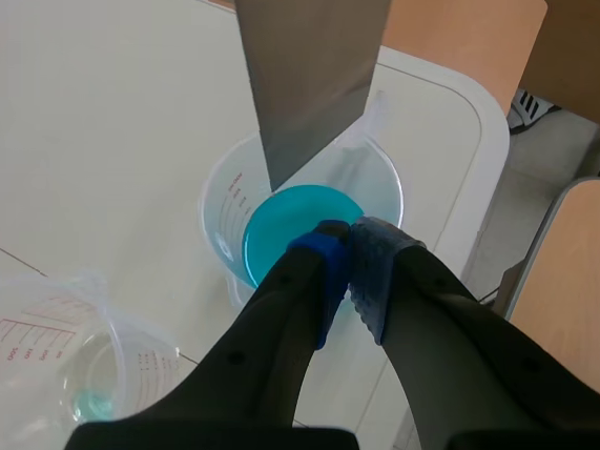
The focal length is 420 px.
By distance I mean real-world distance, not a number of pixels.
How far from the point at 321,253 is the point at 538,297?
1.487 ft

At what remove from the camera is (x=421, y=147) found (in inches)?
11.51

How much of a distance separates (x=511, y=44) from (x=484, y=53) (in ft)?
0.142

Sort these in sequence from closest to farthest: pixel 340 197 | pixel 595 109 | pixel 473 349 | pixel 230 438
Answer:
pixel 230 438 → pixel 473 349 → pixel 340 197 → pixel 595 109

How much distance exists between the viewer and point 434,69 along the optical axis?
315 mm

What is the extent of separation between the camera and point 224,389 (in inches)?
2.45

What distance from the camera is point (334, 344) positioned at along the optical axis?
0.820ft

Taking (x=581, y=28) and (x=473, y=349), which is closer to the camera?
(x=473, y=349)

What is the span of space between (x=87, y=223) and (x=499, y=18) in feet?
2.102

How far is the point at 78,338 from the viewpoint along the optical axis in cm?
25.8

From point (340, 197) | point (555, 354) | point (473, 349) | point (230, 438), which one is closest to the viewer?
point (230, 438)

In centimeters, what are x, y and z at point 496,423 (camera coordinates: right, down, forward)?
(3.0, 3.0, 6.2)

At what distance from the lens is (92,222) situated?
29.4cm

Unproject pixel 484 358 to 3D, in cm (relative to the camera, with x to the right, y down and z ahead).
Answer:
(3.0, 2.2, 6.6)

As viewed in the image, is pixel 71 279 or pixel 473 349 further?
pixel 71 279

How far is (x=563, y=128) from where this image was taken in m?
1.253

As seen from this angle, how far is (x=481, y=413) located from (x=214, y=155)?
270 mm

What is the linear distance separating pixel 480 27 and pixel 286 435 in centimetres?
70.7

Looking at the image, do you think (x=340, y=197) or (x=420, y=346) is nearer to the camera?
(x=420, y=346)

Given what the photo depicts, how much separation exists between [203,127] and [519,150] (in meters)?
1.202

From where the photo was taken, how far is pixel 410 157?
0.954 ft

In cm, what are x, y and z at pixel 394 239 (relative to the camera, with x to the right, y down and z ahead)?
(2.5, 0.4, 11.0)

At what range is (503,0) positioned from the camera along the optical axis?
62.9 cm
